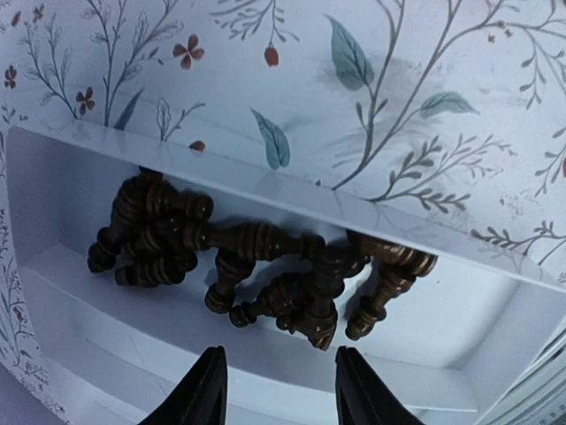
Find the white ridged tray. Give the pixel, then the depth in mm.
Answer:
(460, 328), 131 mm

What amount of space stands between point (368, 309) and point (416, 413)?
0.372ft

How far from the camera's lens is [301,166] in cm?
12.1

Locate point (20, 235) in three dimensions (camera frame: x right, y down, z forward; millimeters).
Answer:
(-138, 14, 119)

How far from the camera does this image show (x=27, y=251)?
126 millimetres

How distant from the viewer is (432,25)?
3.73 inches

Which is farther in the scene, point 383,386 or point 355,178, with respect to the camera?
point 355,178

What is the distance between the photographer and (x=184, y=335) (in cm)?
12.7

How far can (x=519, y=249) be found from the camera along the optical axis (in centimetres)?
11.6

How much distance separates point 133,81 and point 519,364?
0.740 ft

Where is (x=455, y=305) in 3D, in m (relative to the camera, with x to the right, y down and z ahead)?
(0.087, 0.048, 0.128)

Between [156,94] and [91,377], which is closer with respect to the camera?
[156,94]

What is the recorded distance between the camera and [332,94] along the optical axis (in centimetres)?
11.0

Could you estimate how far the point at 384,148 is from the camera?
0.372ft

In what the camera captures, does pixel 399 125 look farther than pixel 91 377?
No

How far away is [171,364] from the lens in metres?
0.168

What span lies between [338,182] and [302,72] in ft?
0.152

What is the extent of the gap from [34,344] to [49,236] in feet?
0.573
